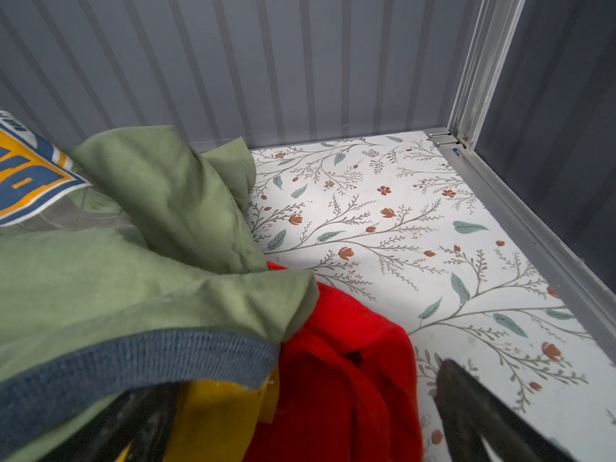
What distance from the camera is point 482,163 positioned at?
0.415 meters

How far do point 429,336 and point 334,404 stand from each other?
0.103m

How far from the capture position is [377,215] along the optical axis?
29.6cm

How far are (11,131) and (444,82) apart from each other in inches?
19.58

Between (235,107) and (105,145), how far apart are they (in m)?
0.270

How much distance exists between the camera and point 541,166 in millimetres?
317

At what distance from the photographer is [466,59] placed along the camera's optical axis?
1.273 ft

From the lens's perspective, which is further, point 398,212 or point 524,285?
point 398,212

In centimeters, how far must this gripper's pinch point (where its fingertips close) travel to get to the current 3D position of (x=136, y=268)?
7.9

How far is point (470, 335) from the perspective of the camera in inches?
7.80

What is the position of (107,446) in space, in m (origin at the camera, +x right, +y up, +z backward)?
(-0.048, -0.048, -0.063)

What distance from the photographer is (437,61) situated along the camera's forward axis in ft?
1.277

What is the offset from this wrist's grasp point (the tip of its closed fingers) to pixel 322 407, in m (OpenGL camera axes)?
(0.008, -0.037, -0.041)

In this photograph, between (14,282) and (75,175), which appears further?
(75,175)

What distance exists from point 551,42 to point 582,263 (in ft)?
0.766

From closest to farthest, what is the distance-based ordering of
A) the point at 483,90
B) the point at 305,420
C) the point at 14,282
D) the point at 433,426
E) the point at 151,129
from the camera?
the point at 14,282
the point at 305,420
the point at 433,426
the point at 151,129
the point at 483,90

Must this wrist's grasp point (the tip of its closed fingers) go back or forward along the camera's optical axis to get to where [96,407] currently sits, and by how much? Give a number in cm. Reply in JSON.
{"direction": "back", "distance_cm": 2.2}

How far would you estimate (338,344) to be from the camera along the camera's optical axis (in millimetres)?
159

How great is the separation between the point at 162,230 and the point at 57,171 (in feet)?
0.201

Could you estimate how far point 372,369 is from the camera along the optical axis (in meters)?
0.157

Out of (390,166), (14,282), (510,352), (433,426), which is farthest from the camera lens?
(390,166)

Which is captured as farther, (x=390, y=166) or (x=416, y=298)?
(x=390, y=166)

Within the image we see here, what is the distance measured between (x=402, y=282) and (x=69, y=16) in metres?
0.516

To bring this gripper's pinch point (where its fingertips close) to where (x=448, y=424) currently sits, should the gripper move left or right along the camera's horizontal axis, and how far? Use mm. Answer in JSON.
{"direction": "right", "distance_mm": 48}

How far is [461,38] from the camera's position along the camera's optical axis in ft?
1.217

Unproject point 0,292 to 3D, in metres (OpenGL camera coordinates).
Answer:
(-0.114, -0.021, -0.096)

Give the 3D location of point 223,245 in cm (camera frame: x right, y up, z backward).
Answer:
(-6.3, -1.0, -19.5)
